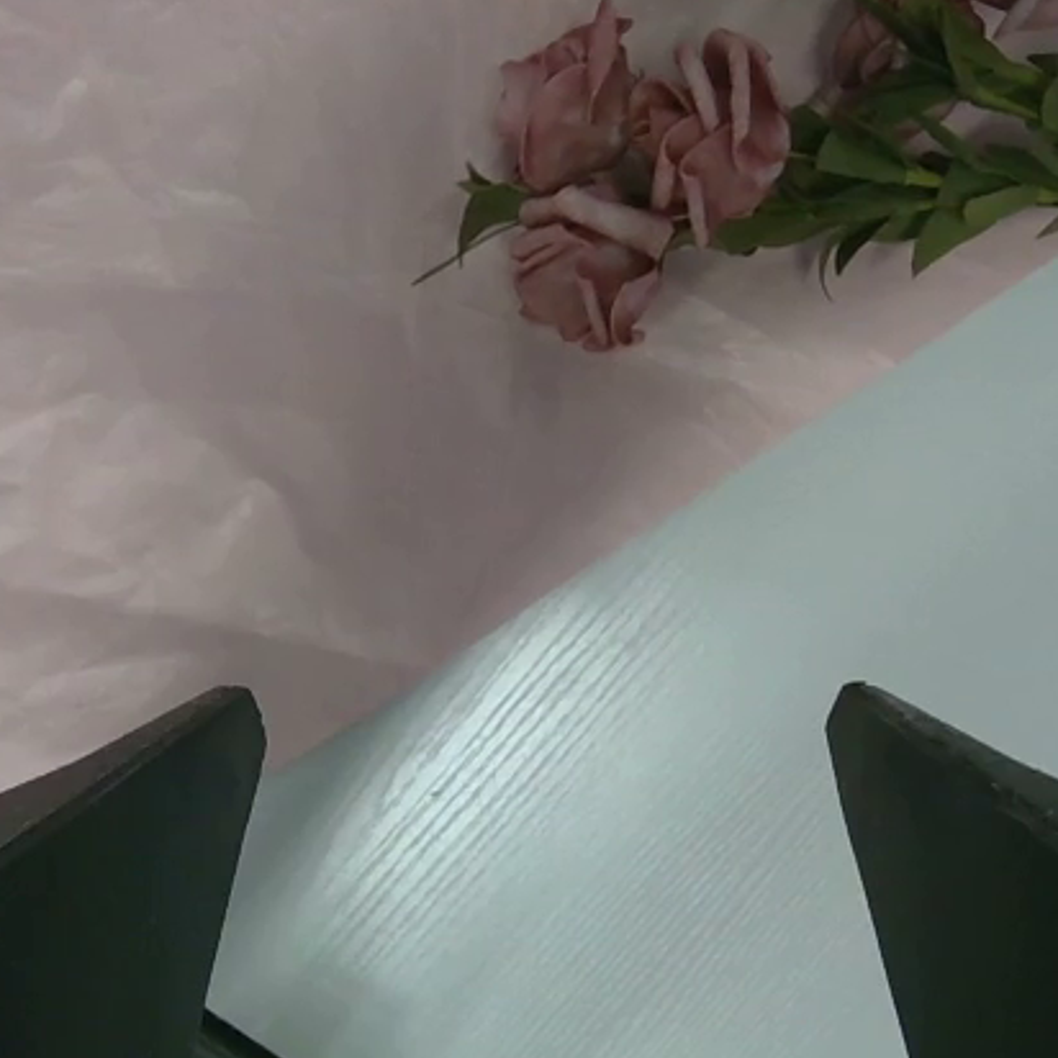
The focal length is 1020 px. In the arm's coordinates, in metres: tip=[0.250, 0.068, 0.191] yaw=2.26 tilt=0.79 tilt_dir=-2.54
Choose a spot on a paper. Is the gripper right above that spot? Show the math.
Paper: pixel (26, 358)
Spot straight below the gripper: (505, 570)
Offset right in the image ≈ -0.143 m
Offset up in the image ≈ 0.067 m
Image right, in the arm's axes = (cos(yaw), sin(yaw)) = (cos(2.26), sin(2.26)) = (-0.636, 0.772)
Image up, in the arm's axes = (-sin(yaw), cos(yaw)) = (-0.772, -0.636)
Move = offset right × image right + offset up × image up = -0.143 × (-0.636, 0.772) + 0.067 × (-0.772, -0.636) = (0.039, -0.153) m
Goal = tip + move = (0.250, 0.068) + (0.039, -0.153) = (0.289, -0.085) m
Distance to move = √(0.039² + (-0.153)²) = 0.158 m
Lined up (within 0.02 m)? 0.158 ≥ 0.02, so no
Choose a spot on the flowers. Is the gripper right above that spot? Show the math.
Flowers: pixel (656, 152)
Spot straight below the gripper: (505, 570)
Offset right in the image ≈ 0.041 m
Offset up in the image ≈ 0.115 m
Image right, in the arm's axes = (cos(yaw), sin(yaw)) = (cos(2.26), sin(2.26)) = (-0.636, 0.772)
Image up, in the arm's axes = (-sin(yaw), cos(yaw)) = (-0.772, -0.636)
Move = offset right × image right + offset up × image up = 0.041 × (-0.636, 0.772) + 0.115 × (-0.772, -0.636) = (-0.115, -0.041) m
Goal = tip + move = (0.250, 0.068) + (-0.115, -0.041) = (0.135, 0.027) m
Distance to move = √((-0.115)² + (-0.041)²) = 0.122 m
Lined up (within 0.02 m)? 0.122 ≥ 0.02, so no
